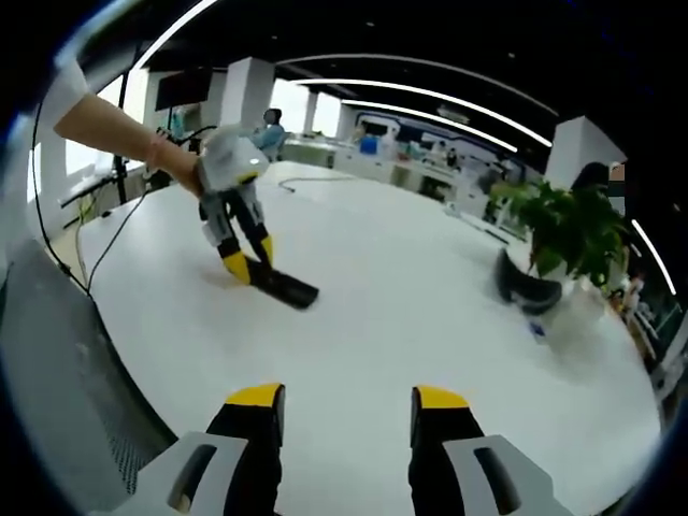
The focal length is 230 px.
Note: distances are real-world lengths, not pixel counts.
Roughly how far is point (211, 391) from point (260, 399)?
13.2 centimetres

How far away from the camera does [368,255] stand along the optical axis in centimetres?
42.0

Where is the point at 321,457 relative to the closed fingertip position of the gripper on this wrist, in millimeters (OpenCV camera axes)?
(-30, 92, 13)

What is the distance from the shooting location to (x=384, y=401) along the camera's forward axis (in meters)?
0.194

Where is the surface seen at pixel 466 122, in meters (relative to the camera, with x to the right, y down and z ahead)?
(2.830, -3.620, 3.842)

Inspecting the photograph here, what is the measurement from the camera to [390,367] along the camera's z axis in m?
0.229

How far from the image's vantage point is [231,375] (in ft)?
0.607

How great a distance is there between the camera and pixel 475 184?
251.5 centimetres

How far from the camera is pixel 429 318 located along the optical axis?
0.303 metres

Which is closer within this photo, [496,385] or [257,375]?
[257,375]

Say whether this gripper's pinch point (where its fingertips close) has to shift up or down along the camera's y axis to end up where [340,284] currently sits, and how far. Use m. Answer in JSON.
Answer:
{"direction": "up", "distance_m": 0.044}

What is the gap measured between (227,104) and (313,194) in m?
3.567

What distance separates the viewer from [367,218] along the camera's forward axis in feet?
1.902

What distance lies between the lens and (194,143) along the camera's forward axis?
159.1cm

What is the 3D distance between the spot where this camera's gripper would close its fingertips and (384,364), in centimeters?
11.5

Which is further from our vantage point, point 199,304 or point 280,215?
point 280,215

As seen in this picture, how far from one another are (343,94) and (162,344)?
20.514 ft

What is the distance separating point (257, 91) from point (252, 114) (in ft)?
1.397

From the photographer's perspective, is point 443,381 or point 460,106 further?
point 460,106

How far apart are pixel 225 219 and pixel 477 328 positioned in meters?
0.391

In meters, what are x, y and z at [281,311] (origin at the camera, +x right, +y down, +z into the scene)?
(-0.078, 0.042, 0.268)

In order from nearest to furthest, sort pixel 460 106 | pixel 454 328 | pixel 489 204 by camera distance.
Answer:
pixel 454 328 → pixel 489 204 → pixel 460 106

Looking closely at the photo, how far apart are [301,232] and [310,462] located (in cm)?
39.7

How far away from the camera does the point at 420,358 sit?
0.801ft

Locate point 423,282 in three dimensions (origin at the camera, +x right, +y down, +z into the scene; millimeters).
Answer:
(135, 10, 377)

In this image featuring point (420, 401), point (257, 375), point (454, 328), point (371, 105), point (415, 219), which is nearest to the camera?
point (420, 401)

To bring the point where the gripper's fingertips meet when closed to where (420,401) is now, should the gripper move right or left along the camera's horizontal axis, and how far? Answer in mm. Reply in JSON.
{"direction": "right", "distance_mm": 22}
